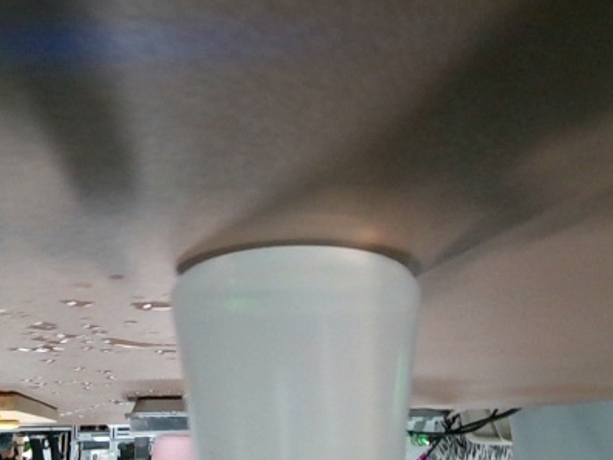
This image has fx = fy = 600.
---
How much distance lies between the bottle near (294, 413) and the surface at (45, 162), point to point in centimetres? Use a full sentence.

The Euclidean distance from the bottle near (294, 413) to the surface at (45, 162) measures 8.0 cm.

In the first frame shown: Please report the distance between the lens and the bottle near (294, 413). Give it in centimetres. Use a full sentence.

Measured from the camera, the bottle near (294, 413) is 14.1 cm away.

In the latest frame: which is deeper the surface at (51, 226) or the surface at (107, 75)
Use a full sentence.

Between the surface at (107, 75) and the surface at (51, 226), the one that lies farther from the camera is the surface at (51, 226).

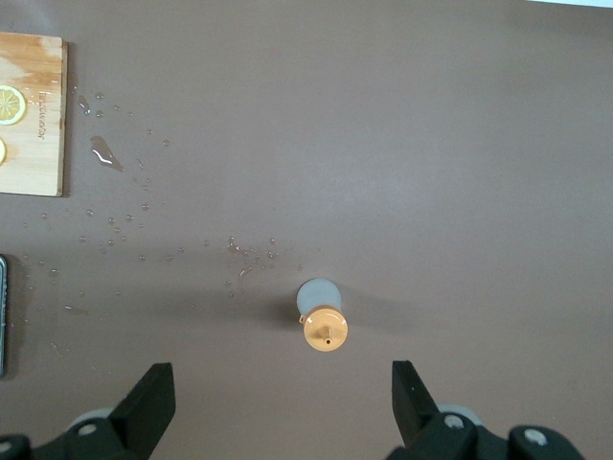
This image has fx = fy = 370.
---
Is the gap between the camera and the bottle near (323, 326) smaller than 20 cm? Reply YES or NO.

NO.

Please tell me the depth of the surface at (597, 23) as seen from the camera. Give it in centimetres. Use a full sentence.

The camera is separated from the surface at (597, 23) by 59.3 cm.

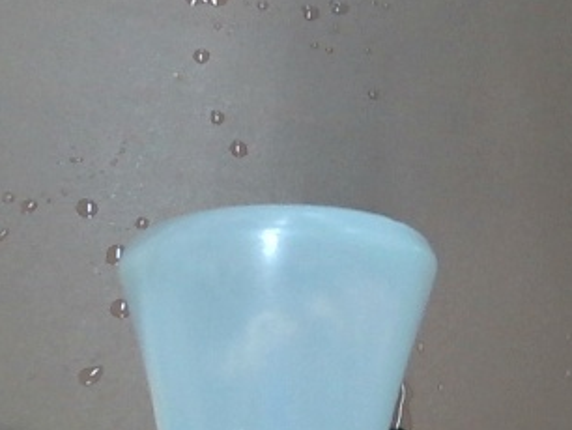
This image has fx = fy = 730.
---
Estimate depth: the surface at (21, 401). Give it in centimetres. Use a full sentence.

Judging by eye, the surface at (21, 401) is 36.9 cm from the camera.

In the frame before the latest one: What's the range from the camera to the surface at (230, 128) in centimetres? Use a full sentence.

Judging by eye, the surface at (230, 128) is 58.6 cm from the camera.

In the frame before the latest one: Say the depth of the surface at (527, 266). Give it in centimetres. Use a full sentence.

The estimated depth of the surface at (527, 266) from the camera is 61.2 cm.

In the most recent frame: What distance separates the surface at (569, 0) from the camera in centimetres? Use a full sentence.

The estimated depth of the surface at (569, 0) from the camera is 45.9 cm.

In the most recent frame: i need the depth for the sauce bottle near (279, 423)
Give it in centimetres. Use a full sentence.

The camera sees the sauce bottle near (279, 423) at a depth of 12.5 cm.

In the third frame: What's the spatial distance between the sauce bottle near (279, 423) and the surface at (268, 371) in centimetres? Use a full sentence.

As the crow flies, the sauce bottle near (279, 423) to the surface at (268, 371) is 0.9 cm.

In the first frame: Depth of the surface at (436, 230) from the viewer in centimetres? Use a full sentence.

The range from the camera to the surface at (436, 230) is 14.0 cm.

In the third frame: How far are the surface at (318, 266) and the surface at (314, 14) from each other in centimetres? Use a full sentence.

The actual distance between the surface at (318, 266) and the surface at (314, 14) is close to 34.3 cm.

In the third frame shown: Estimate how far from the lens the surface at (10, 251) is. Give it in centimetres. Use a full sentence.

Looking through the camera, the surface at (10, 251) is about 39.2 cm away.

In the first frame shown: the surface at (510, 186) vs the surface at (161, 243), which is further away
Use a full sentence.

From the camera's viewpoint, the farther of the surface at (510, 186) and the surface at (161, 243) is the surface at (161, 243).

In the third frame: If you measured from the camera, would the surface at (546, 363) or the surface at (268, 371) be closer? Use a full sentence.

The nearer to the camera, of the surface at (546, 363) and the surface at (268, 371), is the surface at (268, 371).

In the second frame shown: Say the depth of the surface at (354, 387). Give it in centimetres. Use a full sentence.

Relative to the camera, the surface at (354, 387) sits at a depth of 61.4 cm.

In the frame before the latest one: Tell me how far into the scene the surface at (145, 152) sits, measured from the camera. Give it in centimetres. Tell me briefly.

The surface at (145, 152) sits 58.4 cm from the camera.

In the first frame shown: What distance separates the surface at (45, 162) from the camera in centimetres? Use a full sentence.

Relative to the camera, the surface at (45, 162) sits at a depth of 10.0 cm.

